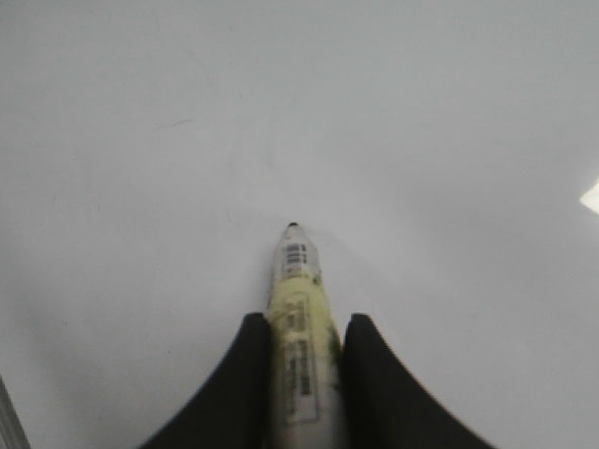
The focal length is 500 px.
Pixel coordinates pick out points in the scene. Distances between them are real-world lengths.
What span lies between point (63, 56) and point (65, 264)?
10.9 centimetres

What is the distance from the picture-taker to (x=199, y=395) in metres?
0.082

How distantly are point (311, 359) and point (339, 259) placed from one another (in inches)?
3.88

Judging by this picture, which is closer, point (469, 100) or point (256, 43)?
point (469, 100)

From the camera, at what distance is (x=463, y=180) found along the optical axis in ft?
0.582

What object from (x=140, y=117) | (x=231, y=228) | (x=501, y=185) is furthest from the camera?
(x=140, y=117)

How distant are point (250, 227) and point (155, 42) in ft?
0.353

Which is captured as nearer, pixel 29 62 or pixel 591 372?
pixel 591 372

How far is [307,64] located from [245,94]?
3.0 cm

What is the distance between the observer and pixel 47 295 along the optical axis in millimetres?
221

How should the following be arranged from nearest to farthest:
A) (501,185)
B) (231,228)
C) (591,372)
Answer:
(591,372)
(501,185)
(231,228)

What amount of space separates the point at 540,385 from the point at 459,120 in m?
0.094

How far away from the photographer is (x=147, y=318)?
203 millimetres

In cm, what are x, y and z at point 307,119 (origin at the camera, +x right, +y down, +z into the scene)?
(0.3, -4.3, 20.4)

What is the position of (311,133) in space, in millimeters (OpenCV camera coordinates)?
(5, -37, 202)

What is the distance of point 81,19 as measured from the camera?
0.259 meters

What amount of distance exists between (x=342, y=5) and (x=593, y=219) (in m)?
0.129

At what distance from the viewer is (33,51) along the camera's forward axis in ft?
0.864

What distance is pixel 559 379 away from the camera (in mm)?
154

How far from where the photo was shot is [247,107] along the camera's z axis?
0.214m

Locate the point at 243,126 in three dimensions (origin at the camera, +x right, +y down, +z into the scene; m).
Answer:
(-0.024, -0.042, 0.213)

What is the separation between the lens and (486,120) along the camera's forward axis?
0.180 m

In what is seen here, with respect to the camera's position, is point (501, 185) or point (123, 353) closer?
point (501, 185)
